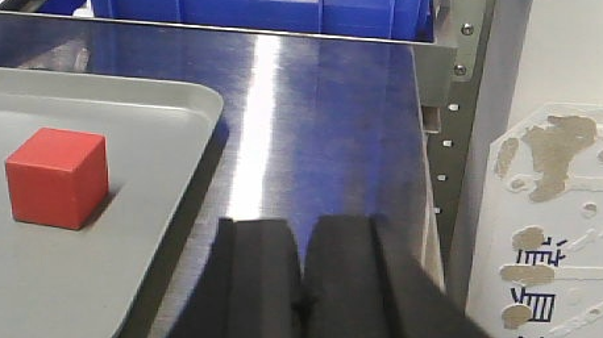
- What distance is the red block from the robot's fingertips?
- 8.9 in
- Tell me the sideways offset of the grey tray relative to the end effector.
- 5.3 in to the left
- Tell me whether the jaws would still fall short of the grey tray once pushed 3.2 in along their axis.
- Yes
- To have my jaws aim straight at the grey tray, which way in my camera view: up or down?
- Down
